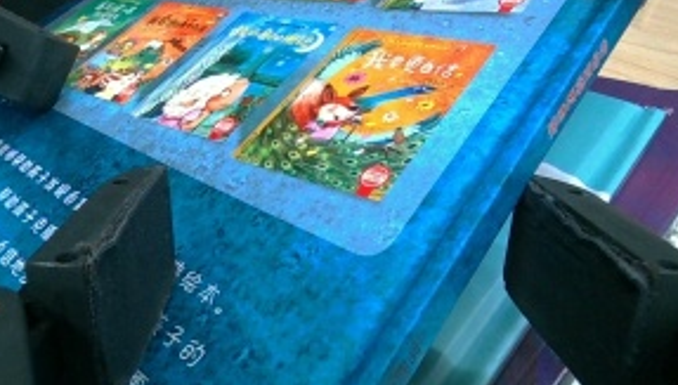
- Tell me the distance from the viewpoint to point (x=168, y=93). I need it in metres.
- ~0.142m.
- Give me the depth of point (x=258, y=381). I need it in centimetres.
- ~7.3cm.
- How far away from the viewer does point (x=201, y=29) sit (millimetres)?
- ~166mm.
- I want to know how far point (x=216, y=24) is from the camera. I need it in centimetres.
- ~16.5cm.
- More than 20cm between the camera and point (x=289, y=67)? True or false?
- False.
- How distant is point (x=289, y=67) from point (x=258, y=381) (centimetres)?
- ~8.2cm.
